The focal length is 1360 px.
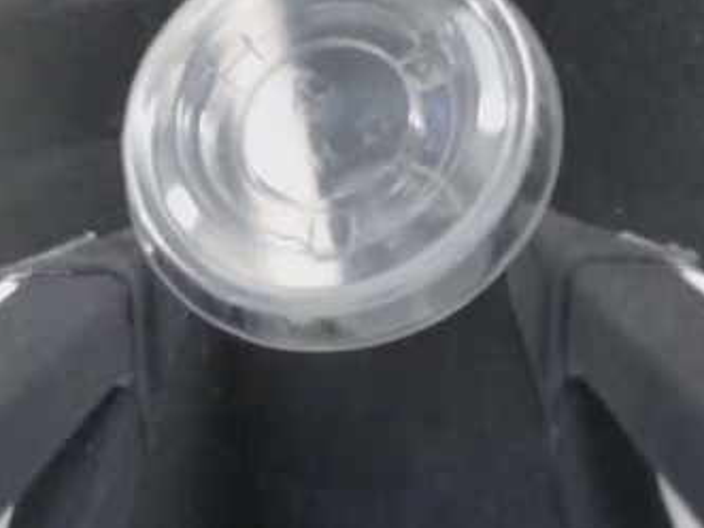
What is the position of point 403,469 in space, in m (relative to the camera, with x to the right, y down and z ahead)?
(0.006, 0.023, 0.155)

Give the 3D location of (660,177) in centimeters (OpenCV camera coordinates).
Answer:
(3.7, -1.0, 16.2)

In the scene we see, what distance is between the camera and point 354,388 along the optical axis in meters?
0.16

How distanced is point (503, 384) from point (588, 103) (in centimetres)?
3.7

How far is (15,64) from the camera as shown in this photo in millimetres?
186

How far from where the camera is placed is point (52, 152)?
0.18 m

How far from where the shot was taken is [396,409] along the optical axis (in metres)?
0.16

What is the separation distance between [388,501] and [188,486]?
24 millimetres

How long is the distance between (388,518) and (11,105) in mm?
78

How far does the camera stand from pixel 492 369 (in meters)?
0.16

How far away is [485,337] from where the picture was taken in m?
0.16

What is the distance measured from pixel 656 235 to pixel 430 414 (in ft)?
0.11

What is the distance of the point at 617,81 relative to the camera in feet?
0.55

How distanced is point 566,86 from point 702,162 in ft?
0.06

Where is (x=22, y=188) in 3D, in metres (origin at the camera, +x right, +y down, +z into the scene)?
(-0.044, -0.010, 0.179)

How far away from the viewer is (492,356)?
157mm

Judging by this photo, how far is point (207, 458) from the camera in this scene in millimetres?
160

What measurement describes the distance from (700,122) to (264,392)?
6.1 centimetres
